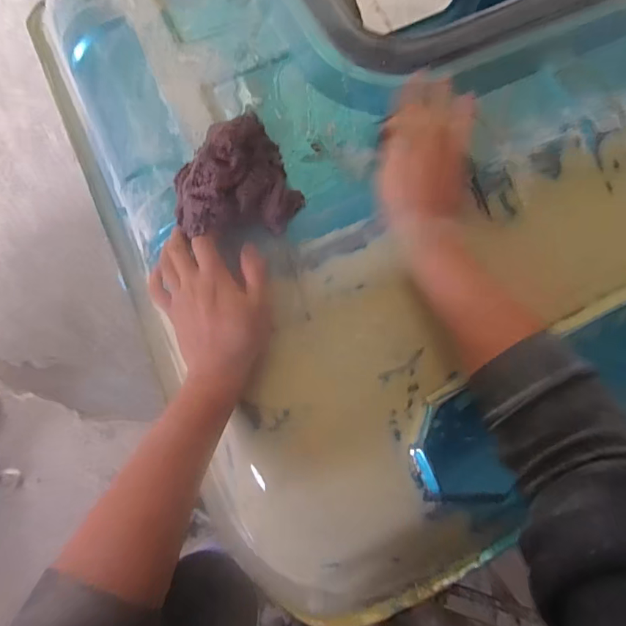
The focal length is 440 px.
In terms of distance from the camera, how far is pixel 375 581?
1.621ft

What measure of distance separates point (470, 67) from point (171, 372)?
51.4 centimetres

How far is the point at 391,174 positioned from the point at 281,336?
0.21m

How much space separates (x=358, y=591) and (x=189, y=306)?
0.35 metres

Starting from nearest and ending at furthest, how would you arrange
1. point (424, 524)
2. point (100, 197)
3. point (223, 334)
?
point (223, 334), point (424, 524), point (100, 197)

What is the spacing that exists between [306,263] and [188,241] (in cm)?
12.5

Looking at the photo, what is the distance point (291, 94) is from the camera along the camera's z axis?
1.727ft

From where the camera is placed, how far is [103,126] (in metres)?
0.57

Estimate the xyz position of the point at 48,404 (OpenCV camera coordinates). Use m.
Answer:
(-1.358, 0.462, 2.356)

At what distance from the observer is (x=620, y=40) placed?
1.766 feet

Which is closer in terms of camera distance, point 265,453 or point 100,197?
point 265,453

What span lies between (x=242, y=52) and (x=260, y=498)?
0.54 metres

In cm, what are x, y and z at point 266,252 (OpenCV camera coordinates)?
(-4.9, -6.5, 46.4)

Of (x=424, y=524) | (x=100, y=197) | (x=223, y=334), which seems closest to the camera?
(x=223, y=334)

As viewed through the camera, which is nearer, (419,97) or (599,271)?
(419,97)

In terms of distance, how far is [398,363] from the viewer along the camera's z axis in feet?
1.61

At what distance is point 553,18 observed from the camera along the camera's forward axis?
1.727 feet

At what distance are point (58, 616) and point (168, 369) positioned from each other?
0.28 metres

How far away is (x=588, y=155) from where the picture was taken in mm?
530

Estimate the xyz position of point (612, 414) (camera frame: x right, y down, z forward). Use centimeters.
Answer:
(22.0, 7.3, 32.5)

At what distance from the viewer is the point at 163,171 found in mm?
512

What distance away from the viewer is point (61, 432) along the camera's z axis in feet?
7.71

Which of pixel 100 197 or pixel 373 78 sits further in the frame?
pixel 100 197
